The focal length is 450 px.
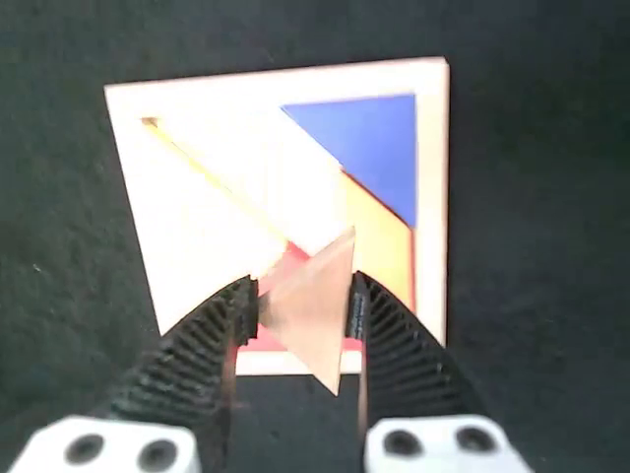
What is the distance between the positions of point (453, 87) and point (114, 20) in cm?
12.4

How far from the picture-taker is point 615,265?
174mm

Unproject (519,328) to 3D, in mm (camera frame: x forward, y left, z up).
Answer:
(188, -88, -42)

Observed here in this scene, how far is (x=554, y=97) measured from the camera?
0.156 meters

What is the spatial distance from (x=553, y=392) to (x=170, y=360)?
17.7 centimetres

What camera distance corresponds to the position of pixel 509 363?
0.195 m

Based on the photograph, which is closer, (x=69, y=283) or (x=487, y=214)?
(x=487, y=214)

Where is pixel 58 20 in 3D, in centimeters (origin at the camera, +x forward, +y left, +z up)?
(16.6, 9.3, 7.7)

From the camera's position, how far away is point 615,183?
16.4cm

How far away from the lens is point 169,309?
20.1 centimetres

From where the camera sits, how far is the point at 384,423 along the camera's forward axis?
3.07 inches

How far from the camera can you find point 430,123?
6.36 inches

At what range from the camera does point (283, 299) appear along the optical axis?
125mm

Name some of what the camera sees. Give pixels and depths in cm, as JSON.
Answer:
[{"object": "pale triangle", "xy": [316, 309], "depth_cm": 12.9}]

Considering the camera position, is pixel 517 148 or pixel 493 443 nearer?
pixel 493 443

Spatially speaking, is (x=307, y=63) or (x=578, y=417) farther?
(x=578, y=417)

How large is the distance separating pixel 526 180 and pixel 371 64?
7.1 cm

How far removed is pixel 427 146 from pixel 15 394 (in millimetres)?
236
